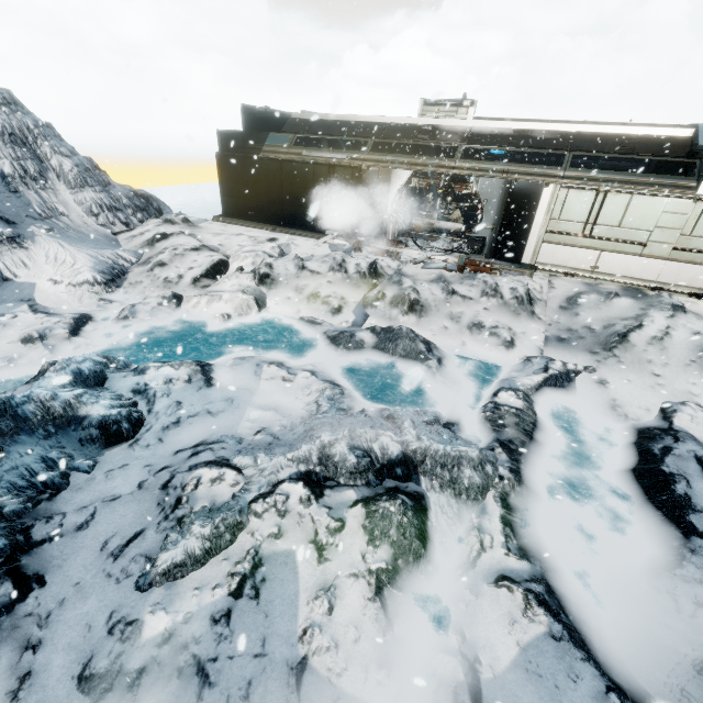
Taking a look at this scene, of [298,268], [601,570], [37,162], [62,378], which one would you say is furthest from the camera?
[37,162]

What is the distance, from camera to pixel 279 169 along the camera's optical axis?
15.2m

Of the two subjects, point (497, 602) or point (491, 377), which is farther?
point (491, 377)

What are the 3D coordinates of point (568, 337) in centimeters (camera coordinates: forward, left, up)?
(962, -594, 38)

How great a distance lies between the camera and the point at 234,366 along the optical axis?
810cm

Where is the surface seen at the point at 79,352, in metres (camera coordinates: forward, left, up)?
(8.36, 6.47, -0.01)

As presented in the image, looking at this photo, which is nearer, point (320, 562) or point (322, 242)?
point (320, 562)

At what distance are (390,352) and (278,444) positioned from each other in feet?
13.2

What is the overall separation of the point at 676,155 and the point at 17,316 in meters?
20.2

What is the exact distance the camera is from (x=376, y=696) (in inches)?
139

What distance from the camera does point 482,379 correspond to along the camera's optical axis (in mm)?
8711

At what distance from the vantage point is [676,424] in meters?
7.10

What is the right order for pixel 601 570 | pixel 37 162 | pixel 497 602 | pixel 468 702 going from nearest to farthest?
pixel 468 702
pixel 497 602
pixel 601 570
pixel 37 162

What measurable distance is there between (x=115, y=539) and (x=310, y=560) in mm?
2483

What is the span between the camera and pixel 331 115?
53.5 ft

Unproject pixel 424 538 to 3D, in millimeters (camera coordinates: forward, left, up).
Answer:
(4711, -979, -2510)

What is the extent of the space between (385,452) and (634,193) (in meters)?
11.5

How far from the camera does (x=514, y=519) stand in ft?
16.8

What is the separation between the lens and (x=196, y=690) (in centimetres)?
334

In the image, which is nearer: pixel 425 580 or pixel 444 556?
pixel 425 580

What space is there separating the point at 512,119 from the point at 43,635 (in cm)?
2126

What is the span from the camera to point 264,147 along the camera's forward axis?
15.7 meters

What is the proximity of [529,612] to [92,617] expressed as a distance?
4786 mm
